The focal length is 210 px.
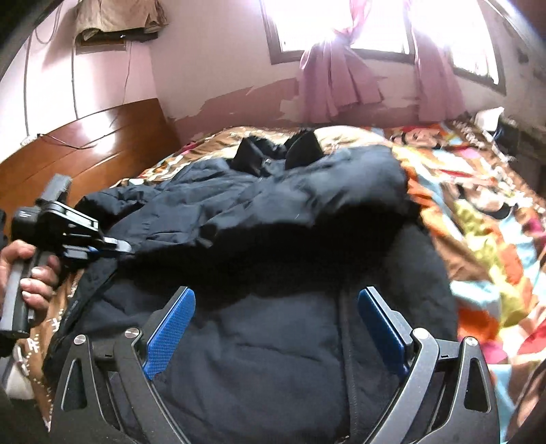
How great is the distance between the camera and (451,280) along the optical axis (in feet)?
0.53

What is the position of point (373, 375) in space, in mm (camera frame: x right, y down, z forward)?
(66, 99, 105)

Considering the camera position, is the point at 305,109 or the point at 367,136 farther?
the point at 305,109

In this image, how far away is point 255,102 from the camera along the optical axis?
45.45 inches

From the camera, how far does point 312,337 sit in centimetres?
13.4

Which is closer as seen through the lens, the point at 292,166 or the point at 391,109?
the point at 292,166

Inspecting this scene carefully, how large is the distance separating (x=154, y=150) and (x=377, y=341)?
1.54 m

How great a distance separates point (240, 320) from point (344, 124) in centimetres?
119.9

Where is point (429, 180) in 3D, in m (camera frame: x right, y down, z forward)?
(0.300, -0.096, 0.321)

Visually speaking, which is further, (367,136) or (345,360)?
(367,136)

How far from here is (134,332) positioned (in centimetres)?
6.4

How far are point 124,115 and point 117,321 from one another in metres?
1.35

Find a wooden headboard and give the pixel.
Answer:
[85, 150]

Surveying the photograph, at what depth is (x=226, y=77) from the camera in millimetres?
1081

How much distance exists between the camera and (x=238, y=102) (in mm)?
1170

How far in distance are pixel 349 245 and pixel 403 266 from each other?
60 mm

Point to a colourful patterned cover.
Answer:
[478, 219]

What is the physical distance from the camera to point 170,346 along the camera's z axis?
7.6 cm

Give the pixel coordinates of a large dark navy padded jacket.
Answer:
[259,205]

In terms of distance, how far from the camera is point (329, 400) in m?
0.10
